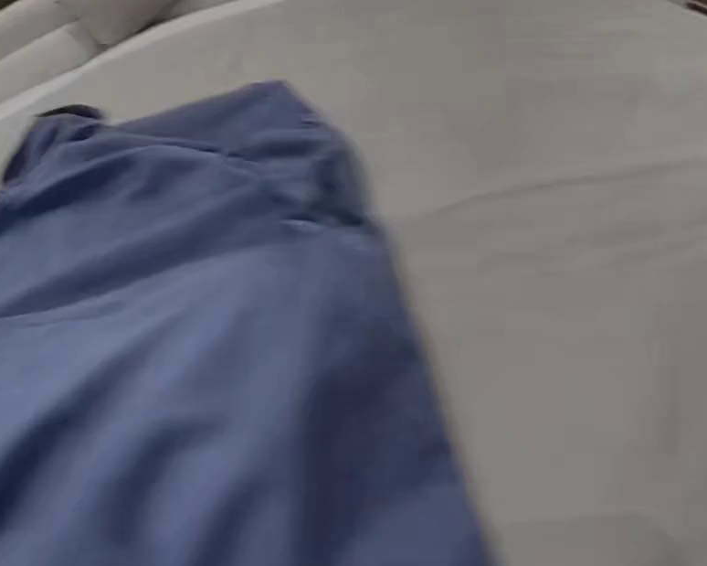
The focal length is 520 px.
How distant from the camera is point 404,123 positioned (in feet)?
0.861

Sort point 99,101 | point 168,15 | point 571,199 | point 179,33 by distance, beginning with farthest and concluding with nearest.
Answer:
point 168,15 → point 179,33 → point 99,101 → point 571,199

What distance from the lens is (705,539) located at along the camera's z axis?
9.0cm

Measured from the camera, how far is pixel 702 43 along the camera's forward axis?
1.171ft

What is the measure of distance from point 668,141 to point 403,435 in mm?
204

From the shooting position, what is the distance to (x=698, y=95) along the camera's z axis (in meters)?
0.265

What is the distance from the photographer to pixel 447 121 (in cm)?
25.9

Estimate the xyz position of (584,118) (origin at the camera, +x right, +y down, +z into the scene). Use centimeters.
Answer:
(11.5, -8.8, 24.5)

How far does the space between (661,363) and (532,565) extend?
70mm

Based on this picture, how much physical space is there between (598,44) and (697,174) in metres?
0.204

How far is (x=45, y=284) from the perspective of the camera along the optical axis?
0.166 meters

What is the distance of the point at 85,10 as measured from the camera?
1.834 m

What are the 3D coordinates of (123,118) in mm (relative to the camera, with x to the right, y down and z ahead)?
(-185, -146, 401)

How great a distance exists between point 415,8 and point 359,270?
0.459m

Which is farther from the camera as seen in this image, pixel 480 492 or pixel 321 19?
pixel 321 19

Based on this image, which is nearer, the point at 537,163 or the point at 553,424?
the point at 553,424

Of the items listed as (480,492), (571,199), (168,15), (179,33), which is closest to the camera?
(480,492)

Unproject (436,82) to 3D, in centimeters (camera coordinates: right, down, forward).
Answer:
(5.0, -12.3, 30.6)

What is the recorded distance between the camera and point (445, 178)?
21.4 cm

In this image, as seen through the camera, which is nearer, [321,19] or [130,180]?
[130,180]

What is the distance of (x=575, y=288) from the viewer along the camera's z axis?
6.08 inches

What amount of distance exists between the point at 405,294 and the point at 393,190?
0.211 feet

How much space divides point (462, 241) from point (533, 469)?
89 mm
